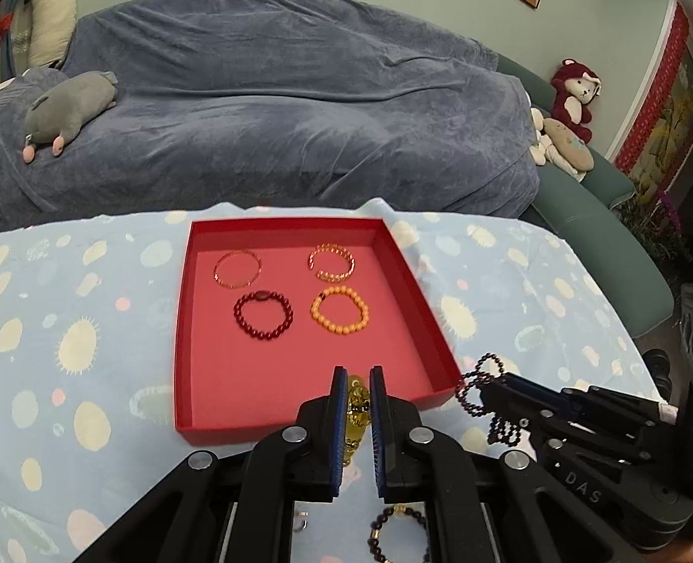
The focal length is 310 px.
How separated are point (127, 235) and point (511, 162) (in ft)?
4.207

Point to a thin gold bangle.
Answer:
(237,268)

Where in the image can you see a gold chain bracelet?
(332,262)

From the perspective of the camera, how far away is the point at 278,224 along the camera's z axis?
364 mm

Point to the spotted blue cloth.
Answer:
(56, 319)

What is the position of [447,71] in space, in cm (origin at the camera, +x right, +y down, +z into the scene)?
(45.2, -97.9, 113.0)

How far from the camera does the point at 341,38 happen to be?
975 millimetres

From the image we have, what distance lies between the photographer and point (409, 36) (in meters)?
1.120

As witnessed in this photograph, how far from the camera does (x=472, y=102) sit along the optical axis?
111.8 cm

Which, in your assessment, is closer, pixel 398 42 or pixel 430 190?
pixel 430 190

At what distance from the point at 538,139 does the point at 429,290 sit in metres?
1.696

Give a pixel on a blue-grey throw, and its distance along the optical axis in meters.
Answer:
[267,109], 0.864 meters

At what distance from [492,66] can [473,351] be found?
5.685 ft

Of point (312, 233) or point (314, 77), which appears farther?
point (314, 77)

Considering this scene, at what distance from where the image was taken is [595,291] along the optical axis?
0.525 m

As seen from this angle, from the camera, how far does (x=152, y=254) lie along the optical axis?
1.113 ft

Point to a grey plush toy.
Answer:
(69, 106)

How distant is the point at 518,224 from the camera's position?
61.5 cm

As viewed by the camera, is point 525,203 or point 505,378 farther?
point 525,203

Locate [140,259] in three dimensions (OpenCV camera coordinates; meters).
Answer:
(-0.261, -0.030, 0.329)

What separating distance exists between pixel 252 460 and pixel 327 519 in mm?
192

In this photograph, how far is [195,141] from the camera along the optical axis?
717mm

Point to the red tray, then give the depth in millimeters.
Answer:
(196, 370), 256 millimeters
